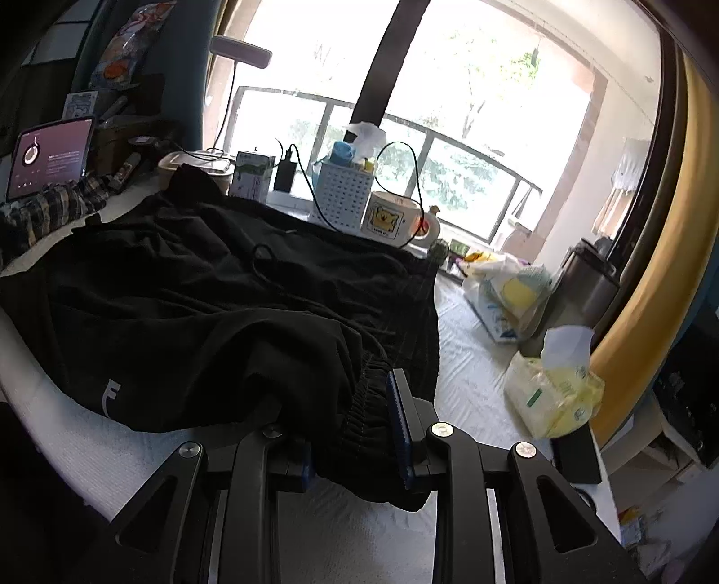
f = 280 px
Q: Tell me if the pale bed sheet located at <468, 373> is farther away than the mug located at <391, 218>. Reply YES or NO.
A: NO.
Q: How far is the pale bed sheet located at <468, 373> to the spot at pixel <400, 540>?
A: Roughly 18.4 cm.
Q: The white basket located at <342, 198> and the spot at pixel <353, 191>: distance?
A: Roughly 2.4 cm.
